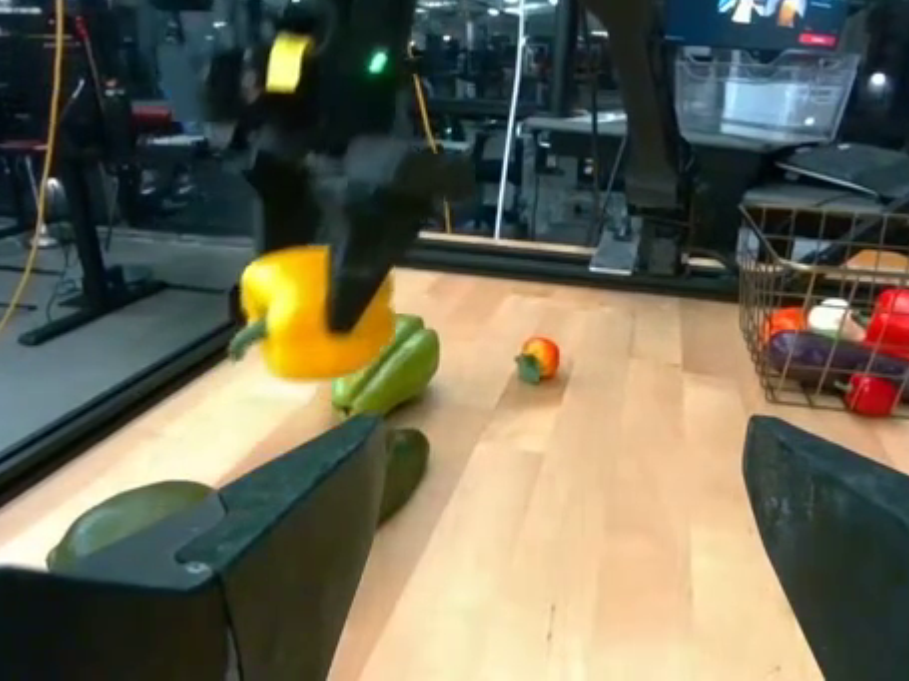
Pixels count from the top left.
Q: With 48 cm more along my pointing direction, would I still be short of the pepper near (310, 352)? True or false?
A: false
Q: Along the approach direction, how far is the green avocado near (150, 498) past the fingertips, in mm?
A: 167 mm
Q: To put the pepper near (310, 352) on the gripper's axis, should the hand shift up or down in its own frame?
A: down
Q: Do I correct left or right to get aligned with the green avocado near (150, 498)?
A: left
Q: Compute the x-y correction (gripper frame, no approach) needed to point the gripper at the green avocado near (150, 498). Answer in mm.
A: left: 187 mm / down: 128 mm
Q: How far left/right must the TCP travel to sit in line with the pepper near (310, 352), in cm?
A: left: 11.7 cm
